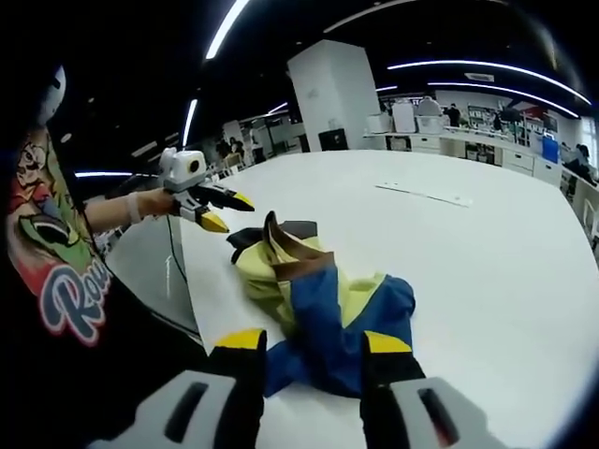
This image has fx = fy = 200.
(1) What's the distance to the strip at pixel (423, 195) from the camera position? In mm, please. Roughly is fine. Use a full sentence.
Solution: From the lens, the strip at pixel (423, 195) is about 449 millimeters away.
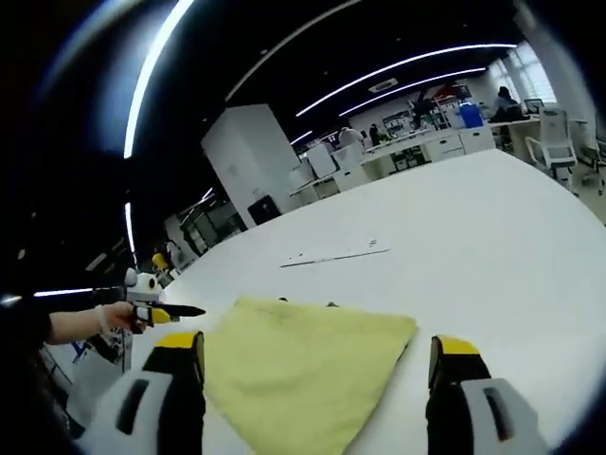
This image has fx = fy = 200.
(2) What's the distance to the template at pixel (333, 254) from the camera position? In mm, please. Roughly is fine. Use a full sentence.
Solution: From the lens, the template at pixel (333, 254) is about 432 millimeters away.
